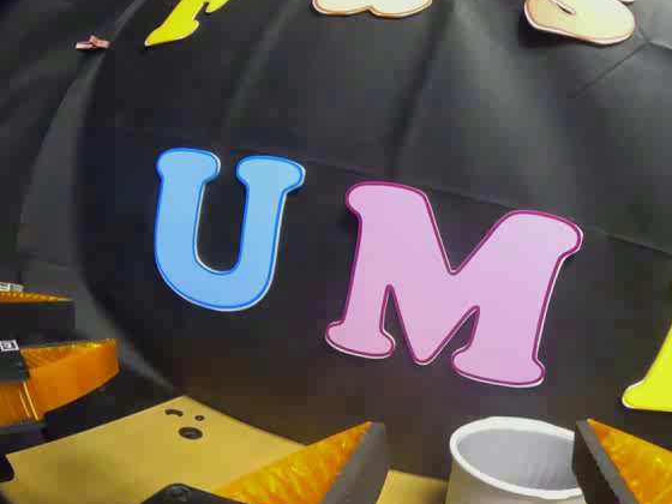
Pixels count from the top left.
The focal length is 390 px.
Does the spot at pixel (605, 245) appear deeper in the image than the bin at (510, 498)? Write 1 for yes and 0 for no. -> 1
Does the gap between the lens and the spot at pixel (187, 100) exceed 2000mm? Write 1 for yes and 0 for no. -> 0
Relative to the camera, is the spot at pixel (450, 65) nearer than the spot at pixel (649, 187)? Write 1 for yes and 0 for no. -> 0
